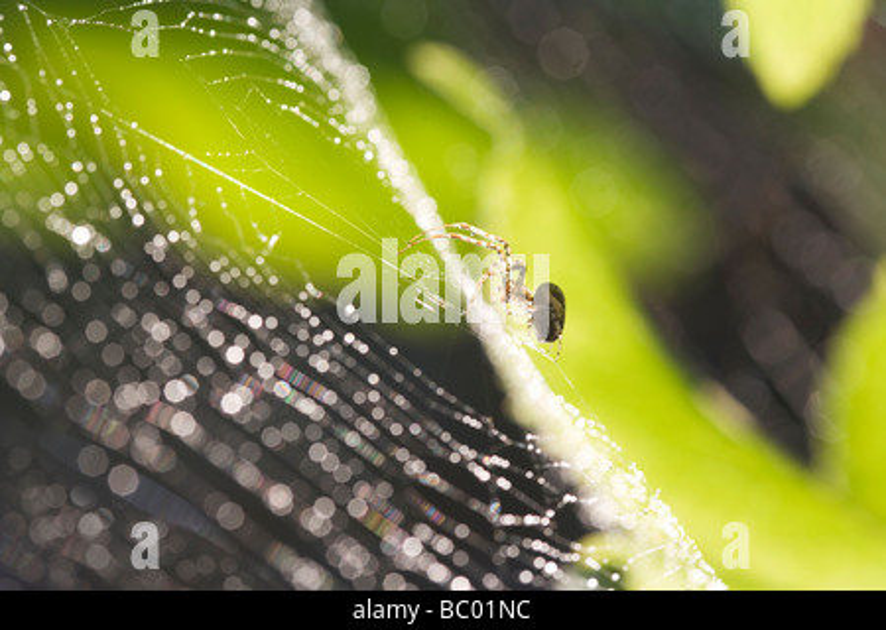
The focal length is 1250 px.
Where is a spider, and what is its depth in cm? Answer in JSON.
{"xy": [512, 282], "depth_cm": 10.5}
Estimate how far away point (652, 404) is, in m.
0.083
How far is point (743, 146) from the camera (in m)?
0.110
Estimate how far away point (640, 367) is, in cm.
8.5
